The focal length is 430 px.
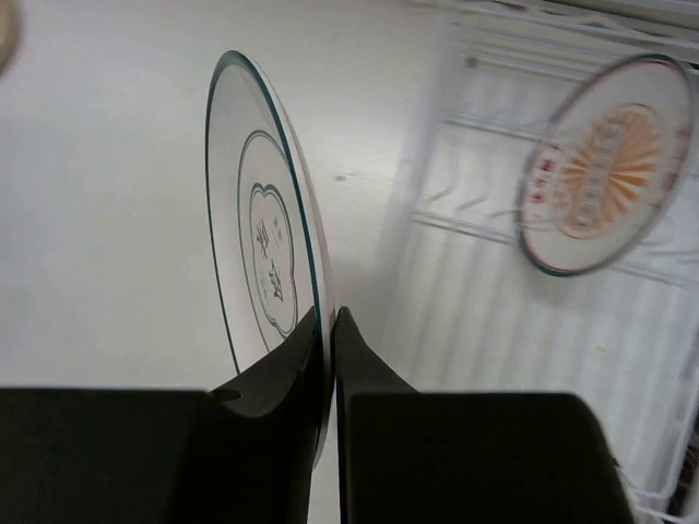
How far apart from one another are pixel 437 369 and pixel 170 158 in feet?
1.252

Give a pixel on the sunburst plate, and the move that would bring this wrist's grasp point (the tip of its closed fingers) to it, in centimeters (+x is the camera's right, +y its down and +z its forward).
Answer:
[606, 164], offset (19.7, -9.4, 16.4)

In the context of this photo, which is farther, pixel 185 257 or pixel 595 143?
pixel 185 257

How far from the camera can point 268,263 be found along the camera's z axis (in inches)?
8.00

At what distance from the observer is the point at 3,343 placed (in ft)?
1.698

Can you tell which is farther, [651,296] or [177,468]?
[651,296]

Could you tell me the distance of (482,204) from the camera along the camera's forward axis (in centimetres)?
44.4

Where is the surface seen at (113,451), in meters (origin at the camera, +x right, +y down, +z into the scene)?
(-0.017, 0.013, 0.031)

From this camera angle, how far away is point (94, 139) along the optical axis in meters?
0.507

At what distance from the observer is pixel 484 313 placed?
0.442m

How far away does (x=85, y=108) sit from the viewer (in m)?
0.509

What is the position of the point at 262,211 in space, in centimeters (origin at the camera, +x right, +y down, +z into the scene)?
(-4.0, -2.6, 19.5)

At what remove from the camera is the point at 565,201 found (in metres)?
0.346

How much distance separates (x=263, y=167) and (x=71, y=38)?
1.662 ft

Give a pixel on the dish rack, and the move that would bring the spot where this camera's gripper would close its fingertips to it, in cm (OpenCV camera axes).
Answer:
(492, 317), offset (15.3, 3.4, 29.1)

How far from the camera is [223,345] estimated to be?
0.479 metres

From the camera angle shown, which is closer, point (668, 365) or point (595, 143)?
point (595, 143)

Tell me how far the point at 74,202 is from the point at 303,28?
338 millimetres

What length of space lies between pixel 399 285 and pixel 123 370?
1.096 ft
